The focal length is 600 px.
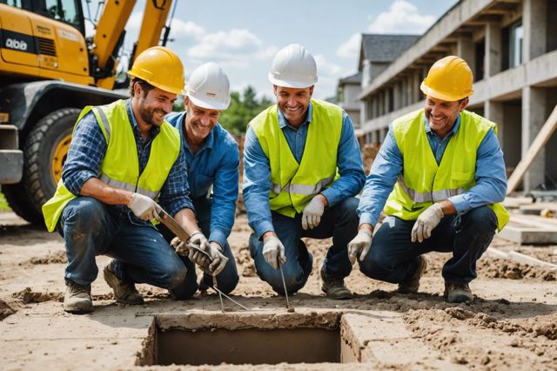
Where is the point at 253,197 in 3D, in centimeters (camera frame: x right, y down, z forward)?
(-17, 8, 399)

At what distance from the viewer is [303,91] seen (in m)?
4.07

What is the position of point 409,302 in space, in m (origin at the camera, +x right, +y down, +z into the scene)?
(0.82, 0.73, 3.73)

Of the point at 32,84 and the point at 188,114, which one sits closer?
the point at 188,114

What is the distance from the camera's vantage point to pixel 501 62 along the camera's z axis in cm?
1575

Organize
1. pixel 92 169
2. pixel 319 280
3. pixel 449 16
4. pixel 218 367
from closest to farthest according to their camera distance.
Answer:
pixel 218 367 → pixel 92 169 → pixel 319 280 → pixel 449 16

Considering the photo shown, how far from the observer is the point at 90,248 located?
141 inches

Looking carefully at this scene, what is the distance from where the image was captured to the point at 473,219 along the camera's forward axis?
383 centimetres

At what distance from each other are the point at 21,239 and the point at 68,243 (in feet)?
12.8

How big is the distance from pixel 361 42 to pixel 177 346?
38.5m

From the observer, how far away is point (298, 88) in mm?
4027

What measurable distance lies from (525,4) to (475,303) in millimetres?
11336

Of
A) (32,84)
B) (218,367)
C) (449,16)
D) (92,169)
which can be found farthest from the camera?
(449,16)

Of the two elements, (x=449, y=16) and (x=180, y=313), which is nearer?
(x=180, y=313)

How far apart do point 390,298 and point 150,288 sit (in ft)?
5.90

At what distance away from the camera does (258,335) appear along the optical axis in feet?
11.9

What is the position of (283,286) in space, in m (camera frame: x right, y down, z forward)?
(0.03, 0.69, 4.08)

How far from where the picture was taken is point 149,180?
373 cm

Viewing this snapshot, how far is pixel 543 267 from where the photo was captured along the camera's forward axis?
500 cm

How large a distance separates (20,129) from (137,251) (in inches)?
146

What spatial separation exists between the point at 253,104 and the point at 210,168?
229 feet

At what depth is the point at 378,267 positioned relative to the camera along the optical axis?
163 inches
